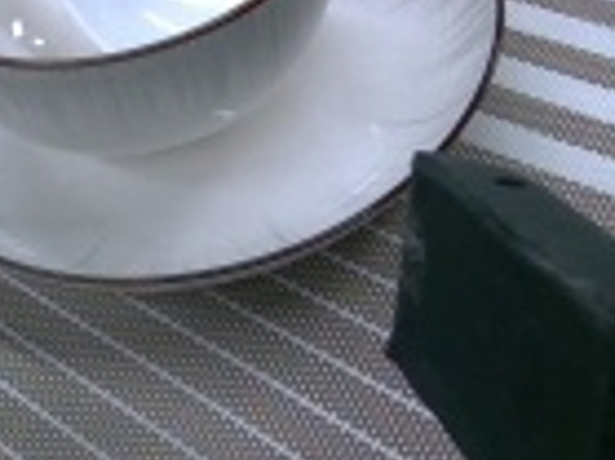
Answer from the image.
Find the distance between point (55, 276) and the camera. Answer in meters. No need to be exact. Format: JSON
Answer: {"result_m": 0.22}
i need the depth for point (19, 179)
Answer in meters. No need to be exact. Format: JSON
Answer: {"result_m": 0.27}
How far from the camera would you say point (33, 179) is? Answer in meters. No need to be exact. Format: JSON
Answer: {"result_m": 0.27}
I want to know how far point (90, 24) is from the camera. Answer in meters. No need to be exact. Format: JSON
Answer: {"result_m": 0.26}
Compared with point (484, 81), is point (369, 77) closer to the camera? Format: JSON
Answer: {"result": false}
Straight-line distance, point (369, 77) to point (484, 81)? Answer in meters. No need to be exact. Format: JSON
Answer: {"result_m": 0.05}
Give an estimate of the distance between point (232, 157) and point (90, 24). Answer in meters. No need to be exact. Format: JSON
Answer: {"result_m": 0.05}
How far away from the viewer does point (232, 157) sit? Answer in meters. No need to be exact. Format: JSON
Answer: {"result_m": 0.27}
